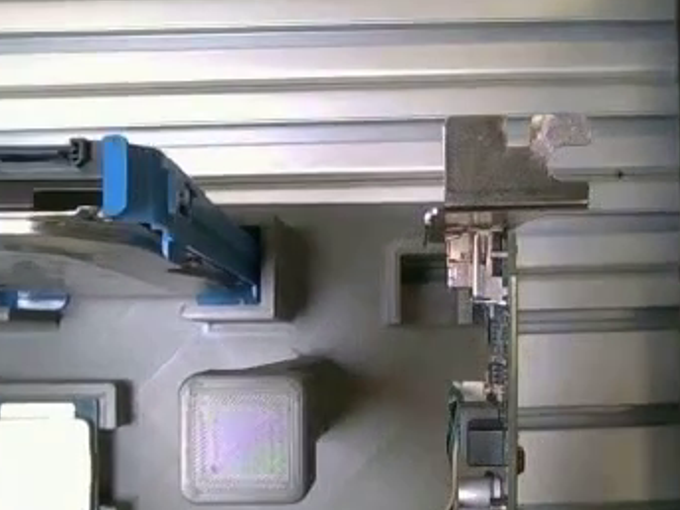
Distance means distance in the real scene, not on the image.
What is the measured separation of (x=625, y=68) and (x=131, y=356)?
0.768 feet

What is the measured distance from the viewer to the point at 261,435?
170 millimetres

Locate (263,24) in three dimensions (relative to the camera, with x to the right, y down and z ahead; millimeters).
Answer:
(-31, -94, 335)

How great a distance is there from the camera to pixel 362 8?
0.332 meters

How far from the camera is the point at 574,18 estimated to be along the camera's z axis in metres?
0.325

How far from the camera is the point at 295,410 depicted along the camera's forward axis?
17.1 cm

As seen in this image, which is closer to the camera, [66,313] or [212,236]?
[212,236]

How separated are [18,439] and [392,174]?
0.178 meters

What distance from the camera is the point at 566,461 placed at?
30.5cm

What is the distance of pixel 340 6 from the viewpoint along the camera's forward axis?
0.333m

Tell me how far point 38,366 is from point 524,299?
19.8 centimetres

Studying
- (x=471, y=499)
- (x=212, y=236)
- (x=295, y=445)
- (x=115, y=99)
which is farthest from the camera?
(x=115, y=99)

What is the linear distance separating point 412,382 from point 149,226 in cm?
15.5

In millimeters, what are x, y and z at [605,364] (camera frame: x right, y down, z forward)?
(109, 45, 308)

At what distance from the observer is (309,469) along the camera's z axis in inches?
6.81

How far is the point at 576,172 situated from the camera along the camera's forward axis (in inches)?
12.51

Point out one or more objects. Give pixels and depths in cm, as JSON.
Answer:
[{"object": "gpu", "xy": [485, 418], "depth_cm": 13.5}, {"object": "square silver chip", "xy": [36, 465], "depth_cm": 30.0}]

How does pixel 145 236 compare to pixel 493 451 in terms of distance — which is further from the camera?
pixel 145 236
